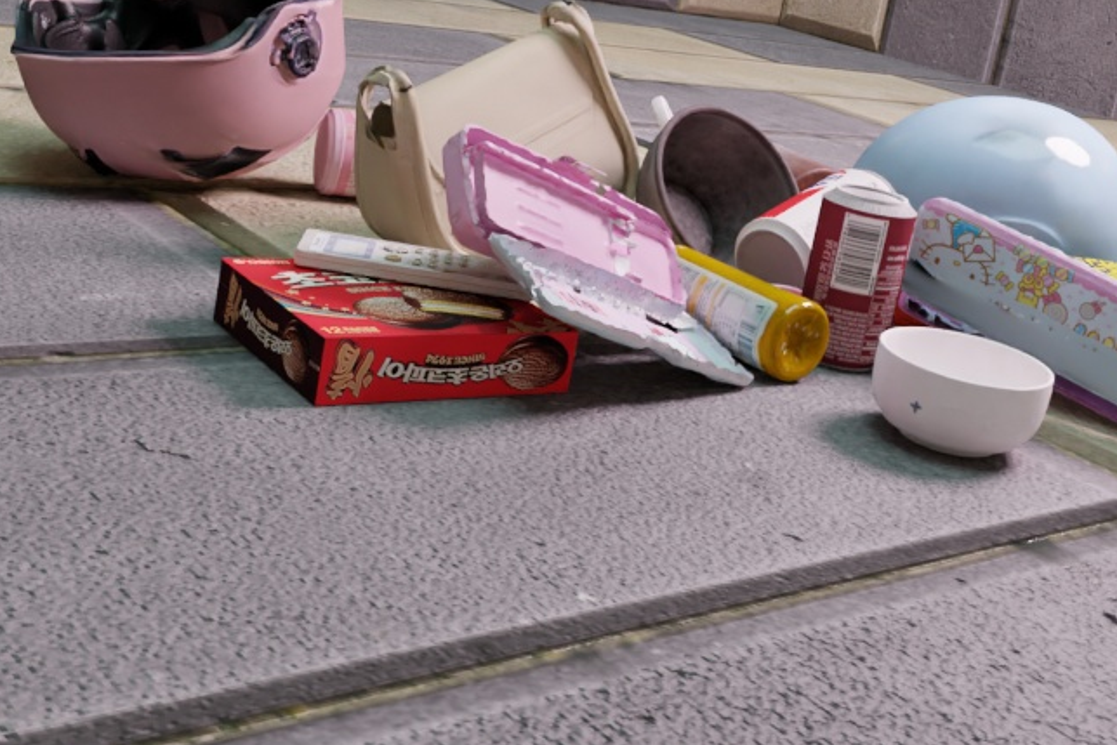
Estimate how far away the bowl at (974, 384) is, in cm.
93.3
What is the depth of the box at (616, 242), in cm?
93.0
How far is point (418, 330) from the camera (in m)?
0.865
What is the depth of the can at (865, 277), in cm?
105.1
